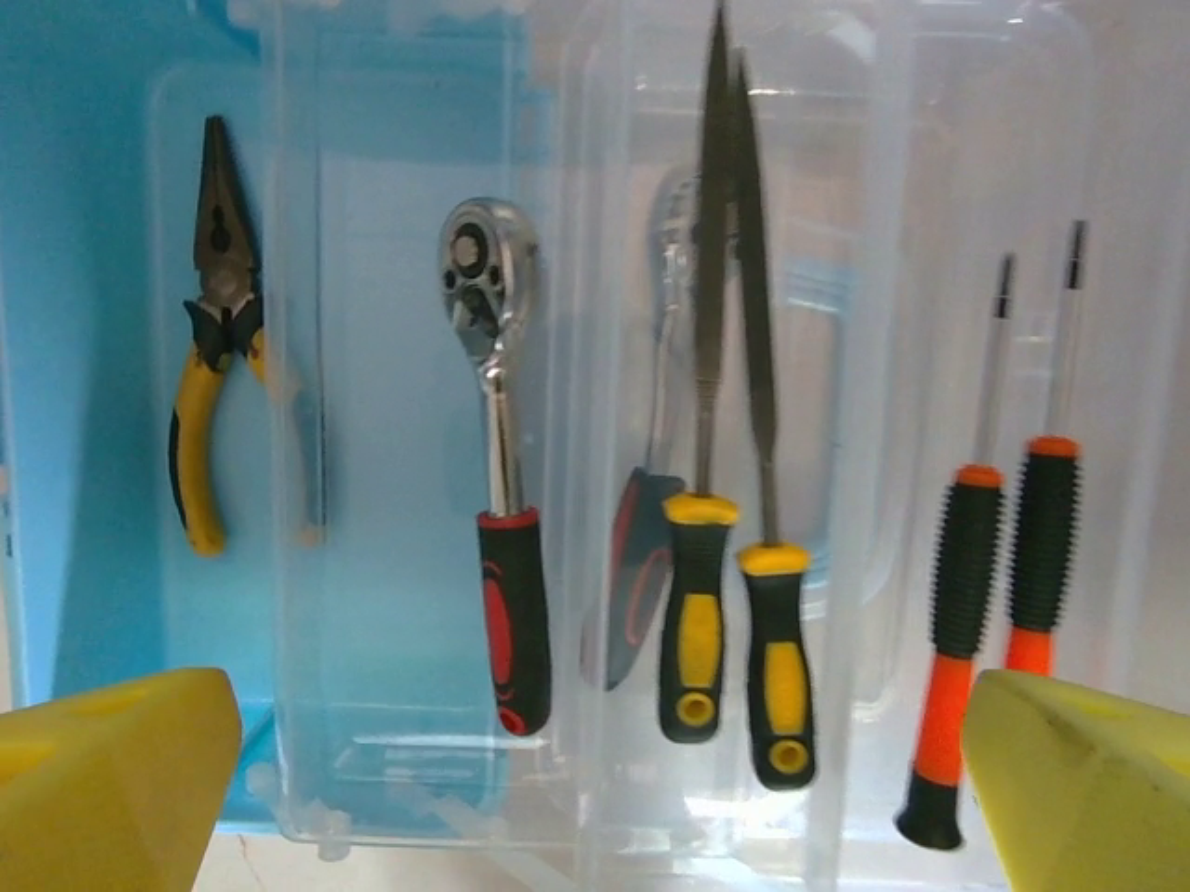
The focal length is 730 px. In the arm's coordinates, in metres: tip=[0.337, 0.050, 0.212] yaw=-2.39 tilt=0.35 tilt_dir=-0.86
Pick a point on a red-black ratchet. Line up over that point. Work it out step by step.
Red-black ratchet: at (504, 560)
Where the gripper would land: (594, 522)
Gap right in the picture ≈ -0.024 m
Gap up in the picture ≈ -0.010 m
Picture right, in the arm's axes = (cos(yaw), sin(yaw)) = (cos(-2.39), sin(-2.39)) = (-0.731, -0.683)
Picture up, in the arm's axes = (-sin(yaw), cos(yaw)) = (0.683, -0.731)
Move = gap right × picture right + gap up × picture up = -0.024 × (-0.731, -0.683) + (-0.010) × (0.683, -0.731) = (0.011, 0.024) m
Goal = tip + move = (0.337, 0.050) + (0.011, 0.024) = (0.348, 0.074) m
Length of the move = √(0.011² + 0.024²) = 0.026 m
Lined up to begin with (within 0.02 m)? 0.026 ≥ 0.02, so no
